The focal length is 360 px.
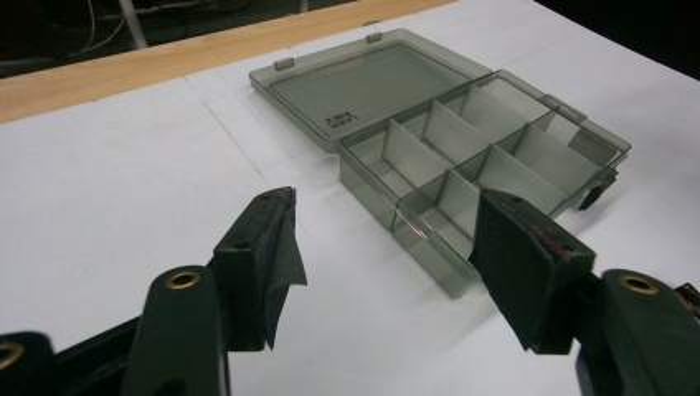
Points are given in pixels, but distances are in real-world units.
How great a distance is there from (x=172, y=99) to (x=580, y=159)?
1.140 feet

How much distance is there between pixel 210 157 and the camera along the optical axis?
0.942 feet

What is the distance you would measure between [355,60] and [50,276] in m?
0.327

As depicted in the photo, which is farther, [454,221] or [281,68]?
[281,68]

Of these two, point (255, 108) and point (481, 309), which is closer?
point (481, 309)

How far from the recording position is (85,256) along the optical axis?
8.81 inches

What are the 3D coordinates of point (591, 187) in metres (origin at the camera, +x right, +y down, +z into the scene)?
(0.178, -0.008, 0.263)

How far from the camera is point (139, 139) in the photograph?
293mm

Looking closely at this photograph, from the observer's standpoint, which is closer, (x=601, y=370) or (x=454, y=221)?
(x=601, y=370)

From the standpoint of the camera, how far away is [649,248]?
272mm

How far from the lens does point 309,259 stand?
23.8cm

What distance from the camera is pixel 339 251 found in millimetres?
244

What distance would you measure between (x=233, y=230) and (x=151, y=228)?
19.6cm

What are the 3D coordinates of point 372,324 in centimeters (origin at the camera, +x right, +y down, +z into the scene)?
(1.3, 7.5, 21.4)

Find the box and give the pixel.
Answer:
(461,155)

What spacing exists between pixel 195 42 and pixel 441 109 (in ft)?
1.041

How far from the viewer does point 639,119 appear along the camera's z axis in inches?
15.07

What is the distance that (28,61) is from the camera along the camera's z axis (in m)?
1.199
